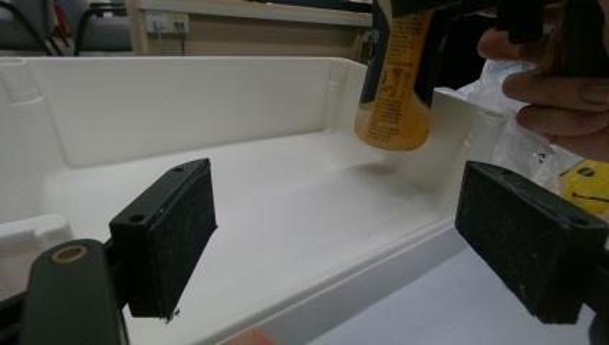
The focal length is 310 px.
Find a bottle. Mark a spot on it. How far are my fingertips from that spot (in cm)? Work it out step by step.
Where the fingertips would meet: pixel (331, 193), depth ~ 11.4 cm
Bottle: pixel (408, 38), depth ~ 21.3 cm
Ahead = object depth - fingertip depth = 21.3 - 11.4 = 9.9 cm
Right of the fingertips ~ 6.2 cm
Down from the fingertips ~ -10.0 cm
Total distance = sqrt(ahead**2 + right**2 + down**2) = sqrt(9.9**2 + 6.2**2 + (-10.0)**2) = 15.4 cm
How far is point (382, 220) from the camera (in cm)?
23.5
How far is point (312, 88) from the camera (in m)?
0.337
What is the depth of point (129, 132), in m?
0.254
